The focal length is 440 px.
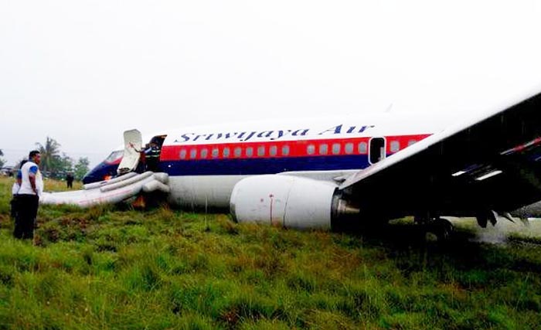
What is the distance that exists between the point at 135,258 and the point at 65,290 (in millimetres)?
1500

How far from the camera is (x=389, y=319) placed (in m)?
3.91

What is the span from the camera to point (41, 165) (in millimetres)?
76062

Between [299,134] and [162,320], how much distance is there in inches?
308

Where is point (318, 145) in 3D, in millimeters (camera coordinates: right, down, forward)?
(1160, -464, 10492)

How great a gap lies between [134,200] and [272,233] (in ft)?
19.4

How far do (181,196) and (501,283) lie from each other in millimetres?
8967

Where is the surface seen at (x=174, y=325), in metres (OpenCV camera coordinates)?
(-0.78, 1.30, 3.53)

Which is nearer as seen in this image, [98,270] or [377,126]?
[98,270]

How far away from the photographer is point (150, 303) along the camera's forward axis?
403 centimetres

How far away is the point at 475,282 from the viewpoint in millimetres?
5465

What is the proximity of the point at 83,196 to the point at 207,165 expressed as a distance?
3.51 metres

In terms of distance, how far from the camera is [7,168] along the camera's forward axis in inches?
2092

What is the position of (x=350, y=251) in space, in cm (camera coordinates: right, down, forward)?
(126, 136, 687)

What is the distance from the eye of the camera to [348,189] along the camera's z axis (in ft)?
25.5

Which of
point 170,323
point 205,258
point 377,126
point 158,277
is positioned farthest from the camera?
point 377,126

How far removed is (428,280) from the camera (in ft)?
17.9

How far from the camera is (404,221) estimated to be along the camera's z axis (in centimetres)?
1259

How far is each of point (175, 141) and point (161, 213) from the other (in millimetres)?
2798

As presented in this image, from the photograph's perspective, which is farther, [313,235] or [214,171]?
[214,171]

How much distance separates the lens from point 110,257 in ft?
19.2

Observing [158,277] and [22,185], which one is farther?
[22,185]

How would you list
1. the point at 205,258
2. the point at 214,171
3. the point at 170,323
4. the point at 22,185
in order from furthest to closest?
the point at 214,171 → the point at 22,185 → the point at 205,258 → the point at 170,323
